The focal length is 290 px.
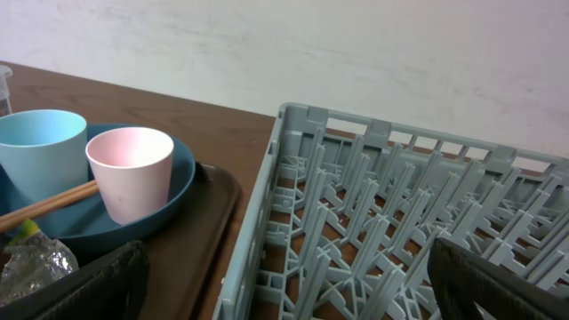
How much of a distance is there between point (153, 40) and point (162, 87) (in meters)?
0.093

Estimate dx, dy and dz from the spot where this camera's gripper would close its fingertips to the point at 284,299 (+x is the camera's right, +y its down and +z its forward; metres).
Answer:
(0.003, 0.083, 0.147)

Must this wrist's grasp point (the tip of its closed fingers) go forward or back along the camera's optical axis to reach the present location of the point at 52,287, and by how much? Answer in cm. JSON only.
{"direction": "back", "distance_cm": 3.1}

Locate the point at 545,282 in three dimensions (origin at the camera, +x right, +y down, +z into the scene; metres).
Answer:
(0.247, 0.116, 0.268)

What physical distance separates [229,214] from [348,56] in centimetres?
37.4

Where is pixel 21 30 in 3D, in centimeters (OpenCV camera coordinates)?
(-52.3, -25.8, 57.6)

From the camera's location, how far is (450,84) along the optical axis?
54.1cm

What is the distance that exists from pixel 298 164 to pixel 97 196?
24.5cm

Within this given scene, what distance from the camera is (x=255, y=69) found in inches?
22.31

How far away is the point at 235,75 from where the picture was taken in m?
0.576

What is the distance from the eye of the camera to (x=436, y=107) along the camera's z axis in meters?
0.565

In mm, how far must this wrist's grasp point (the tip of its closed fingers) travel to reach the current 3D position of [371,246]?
182

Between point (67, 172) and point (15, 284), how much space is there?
108 millimetres

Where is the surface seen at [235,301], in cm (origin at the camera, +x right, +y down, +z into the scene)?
(-2.4, 7.3, 14.7)

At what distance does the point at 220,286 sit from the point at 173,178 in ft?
0.461

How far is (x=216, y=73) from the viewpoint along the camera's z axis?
579 mm

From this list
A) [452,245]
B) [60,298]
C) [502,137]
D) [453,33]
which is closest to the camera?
[60,298]

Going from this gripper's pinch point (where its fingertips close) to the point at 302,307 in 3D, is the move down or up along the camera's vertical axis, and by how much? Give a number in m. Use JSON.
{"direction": "down", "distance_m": 0.081}

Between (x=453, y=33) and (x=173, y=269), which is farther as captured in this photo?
(x=453, y=33)

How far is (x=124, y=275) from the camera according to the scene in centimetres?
8.2

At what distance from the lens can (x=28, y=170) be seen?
0.257 m

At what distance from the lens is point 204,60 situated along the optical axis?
1.864ft

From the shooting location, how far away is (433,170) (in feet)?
1.299

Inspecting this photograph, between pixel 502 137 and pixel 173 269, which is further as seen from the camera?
pixel 502 137

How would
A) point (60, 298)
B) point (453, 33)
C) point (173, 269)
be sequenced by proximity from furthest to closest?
point (453, 33), point (173, 269), point (60, 298)

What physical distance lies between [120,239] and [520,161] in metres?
0.571

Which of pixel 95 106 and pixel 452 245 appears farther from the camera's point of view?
pixel 95 106
